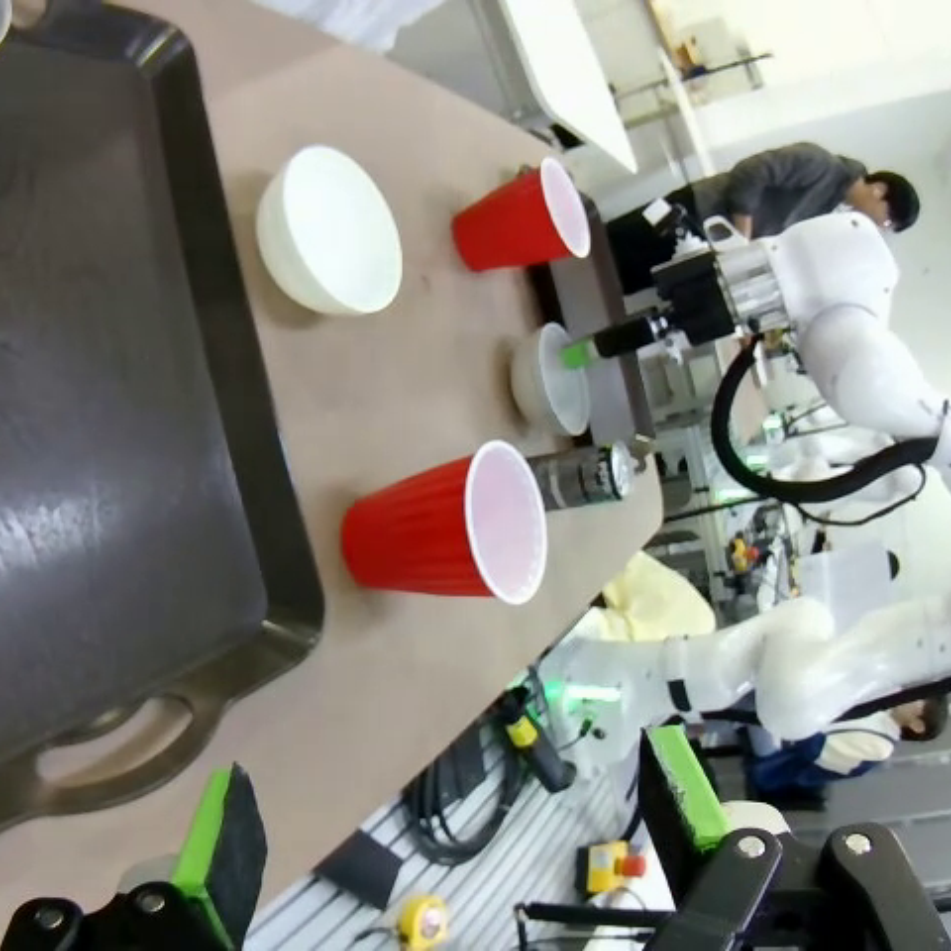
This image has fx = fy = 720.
<question>How wide is the cup at pixel (454, 529) from the gripper's point of view?</question>
<answer>3.0 in</answer>
<question>Sanity check: how long is the cup at pixel (454, 529) really?</question>
<answer>4.8 in</answer>
<question>which one is more distant the can at pixel (591, 474) or the cup at pixel (454, 529)</question>
<answer>The can</answer>
<question>how far away is the tray at pixel (46, 526) from the camera in this shot</question>
<answer>11.2 in</answer>
